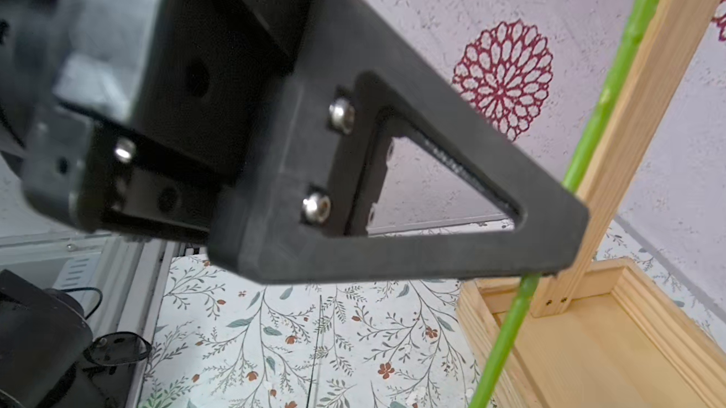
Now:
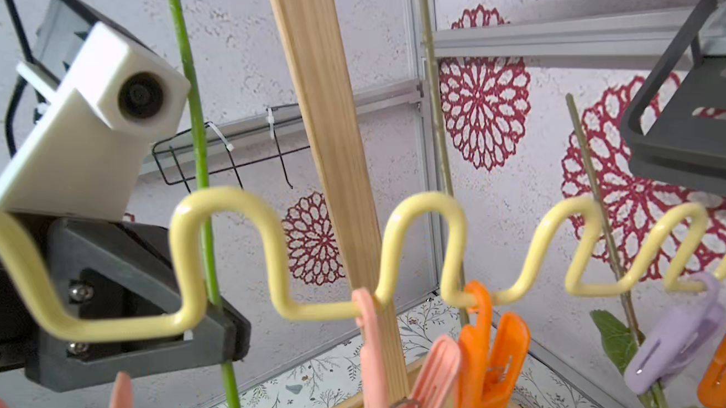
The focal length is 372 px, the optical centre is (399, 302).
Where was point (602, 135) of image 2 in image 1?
out of view
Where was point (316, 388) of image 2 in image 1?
hidden
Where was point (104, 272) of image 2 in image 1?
moved
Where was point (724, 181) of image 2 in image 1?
out of view
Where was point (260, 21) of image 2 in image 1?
out of view
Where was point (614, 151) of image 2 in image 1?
out of view
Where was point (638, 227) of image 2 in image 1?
out of view
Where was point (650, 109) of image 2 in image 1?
out of view
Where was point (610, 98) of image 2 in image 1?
out of view
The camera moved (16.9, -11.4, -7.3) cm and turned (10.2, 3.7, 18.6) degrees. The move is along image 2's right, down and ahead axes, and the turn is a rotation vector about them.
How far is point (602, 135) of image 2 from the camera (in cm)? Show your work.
In image 1: out of view, so can't triangulate
Estimated depth ~ 42.4 cm
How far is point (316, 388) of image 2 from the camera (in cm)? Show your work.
In image 1: hidden, so can't triangulate
Estimated depth ~ 63.0 cm
